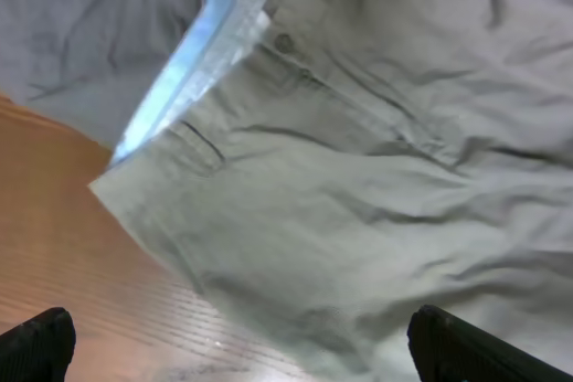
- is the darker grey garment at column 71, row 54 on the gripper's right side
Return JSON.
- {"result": false}
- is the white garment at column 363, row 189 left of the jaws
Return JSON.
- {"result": false}
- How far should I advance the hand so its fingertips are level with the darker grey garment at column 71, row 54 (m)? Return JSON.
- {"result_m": 0.243}
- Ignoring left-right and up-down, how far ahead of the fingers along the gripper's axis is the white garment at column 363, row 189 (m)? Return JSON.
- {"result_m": 0.214}
